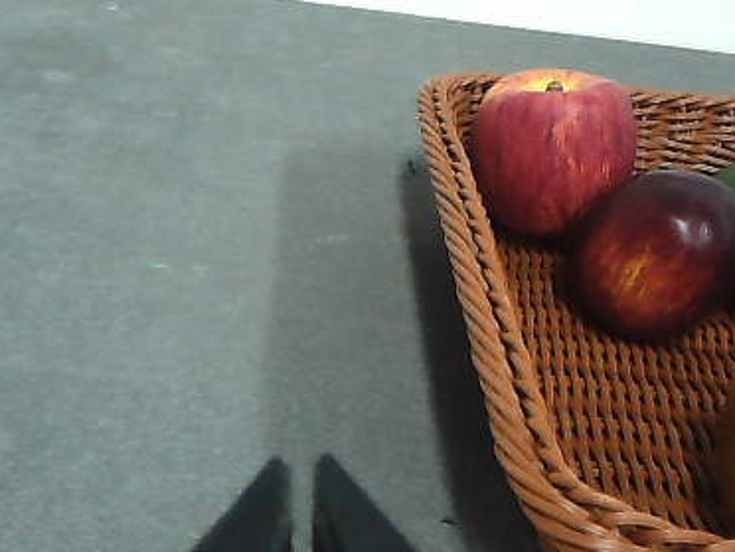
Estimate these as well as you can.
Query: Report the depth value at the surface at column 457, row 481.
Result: 0.287 meters
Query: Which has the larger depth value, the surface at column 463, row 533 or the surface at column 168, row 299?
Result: the surface at column 168, row 299
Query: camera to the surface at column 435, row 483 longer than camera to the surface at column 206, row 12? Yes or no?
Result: no
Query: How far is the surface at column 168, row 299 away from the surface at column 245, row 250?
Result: 0.051 meters
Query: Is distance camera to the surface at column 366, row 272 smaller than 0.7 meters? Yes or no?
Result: yes
